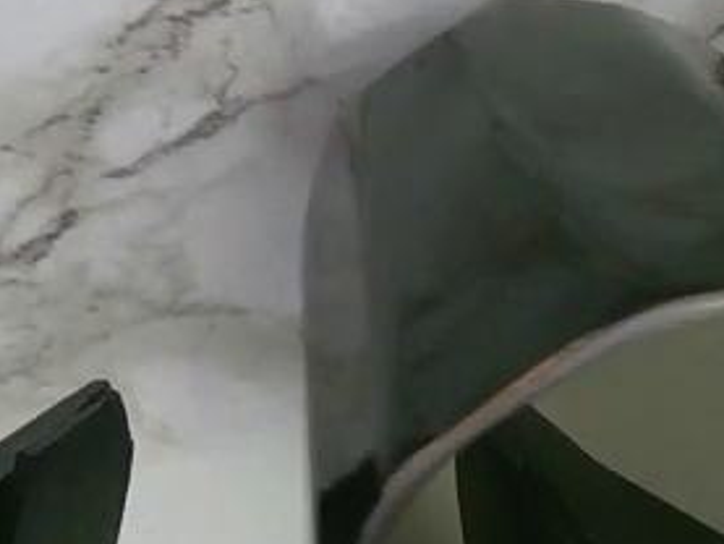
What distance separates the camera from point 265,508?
23.2 cm

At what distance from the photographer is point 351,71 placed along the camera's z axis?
20.2 cm

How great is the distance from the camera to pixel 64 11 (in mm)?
202

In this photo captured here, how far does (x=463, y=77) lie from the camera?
0.168 meters

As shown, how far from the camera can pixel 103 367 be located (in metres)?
0.224

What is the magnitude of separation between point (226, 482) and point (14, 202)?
3.03 inches

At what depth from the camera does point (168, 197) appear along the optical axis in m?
0.212

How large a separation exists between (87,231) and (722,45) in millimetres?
133

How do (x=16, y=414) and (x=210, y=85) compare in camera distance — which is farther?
(x=16, y=414)

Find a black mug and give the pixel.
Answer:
(592,210)

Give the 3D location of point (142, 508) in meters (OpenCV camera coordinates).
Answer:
(-0.051, 0.054, 0.234)

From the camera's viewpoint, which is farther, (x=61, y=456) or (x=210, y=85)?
(x=210, y=85)

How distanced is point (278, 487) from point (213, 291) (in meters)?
0.048

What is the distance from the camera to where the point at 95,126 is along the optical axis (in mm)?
209

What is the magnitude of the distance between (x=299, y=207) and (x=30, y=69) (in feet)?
0.201

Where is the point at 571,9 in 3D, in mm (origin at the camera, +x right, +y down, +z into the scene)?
(38, -48, 189)

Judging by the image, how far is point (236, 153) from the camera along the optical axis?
0.683 feet
